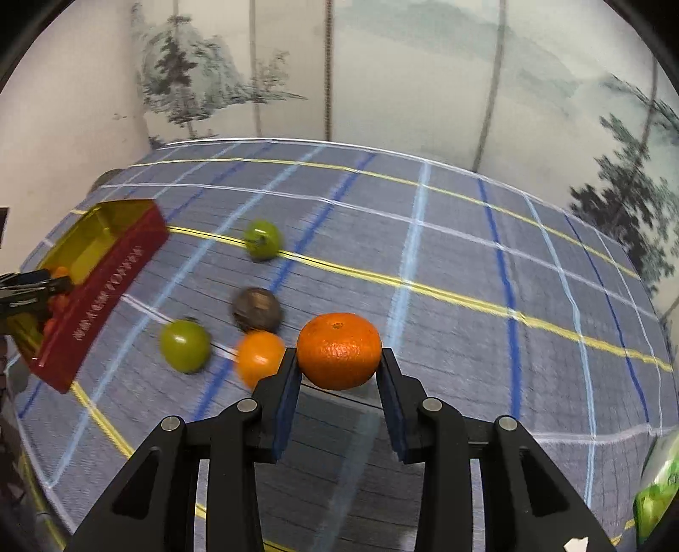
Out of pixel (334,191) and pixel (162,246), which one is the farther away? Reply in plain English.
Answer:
The farther one is pixel (334,191).
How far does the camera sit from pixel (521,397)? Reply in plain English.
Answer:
14.9 cm from the camera.
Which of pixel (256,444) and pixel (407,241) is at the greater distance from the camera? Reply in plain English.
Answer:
It's pixel (407,241).
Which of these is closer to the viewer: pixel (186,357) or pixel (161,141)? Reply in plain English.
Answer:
Pretty sure it's pixel (186,357).
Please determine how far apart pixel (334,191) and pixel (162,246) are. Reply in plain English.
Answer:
Somewhere around 23.1 cm.
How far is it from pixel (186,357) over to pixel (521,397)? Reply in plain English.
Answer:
Somewhere around 24.2 cm.
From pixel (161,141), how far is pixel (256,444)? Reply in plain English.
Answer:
Somewhere around 194.0 cm.
